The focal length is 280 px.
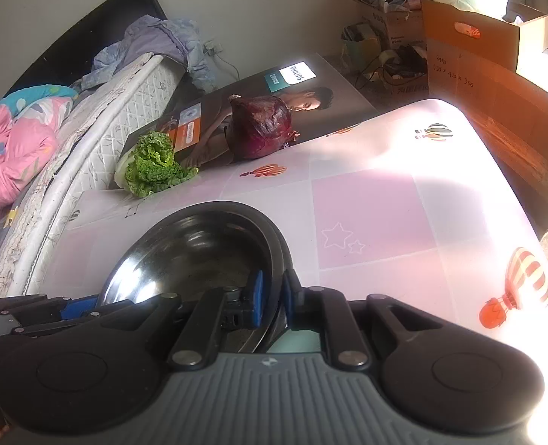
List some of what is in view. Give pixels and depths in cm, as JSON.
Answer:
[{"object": "leafy green cabbage", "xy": [149, 164], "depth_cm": 41.3}, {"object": "round purple vegetable", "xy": [260, 127], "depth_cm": 35.5}, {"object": "shiny steel bowl", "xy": [198, 251], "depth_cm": 22.2}, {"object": "pink patterned table", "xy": [379, 213], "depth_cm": 23.5}]

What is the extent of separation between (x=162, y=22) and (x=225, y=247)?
1383 millimetres

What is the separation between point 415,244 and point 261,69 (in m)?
1.57

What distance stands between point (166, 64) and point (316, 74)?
3.137 feet

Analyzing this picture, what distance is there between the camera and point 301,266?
23.2 centimetres

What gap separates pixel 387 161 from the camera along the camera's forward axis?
10.50 inches

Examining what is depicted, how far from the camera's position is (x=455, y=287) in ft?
0.57

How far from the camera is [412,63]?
961mm

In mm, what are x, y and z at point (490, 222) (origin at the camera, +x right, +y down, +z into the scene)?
(188, 3, 191)

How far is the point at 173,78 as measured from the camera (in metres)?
1.18

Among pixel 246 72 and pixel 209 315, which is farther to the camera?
pixel 246 72

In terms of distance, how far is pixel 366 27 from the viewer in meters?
1.12

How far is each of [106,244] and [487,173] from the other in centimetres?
47.5

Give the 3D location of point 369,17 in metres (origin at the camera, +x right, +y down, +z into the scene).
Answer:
(0.487, -1.023, 1.076)

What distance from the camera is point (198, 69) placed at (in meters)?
1.13

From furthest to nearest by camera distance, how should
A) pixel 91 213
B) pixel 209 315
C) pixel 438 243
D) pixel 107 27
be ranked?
1. pixel 107 27
2. pixel 91 213
3. pixel 438 243
4. pixel 209 315

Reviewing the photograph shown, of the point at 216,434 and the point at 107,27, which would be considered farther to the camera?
the point at 107,27

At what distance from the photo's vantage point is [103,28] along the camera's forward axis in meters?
1.11
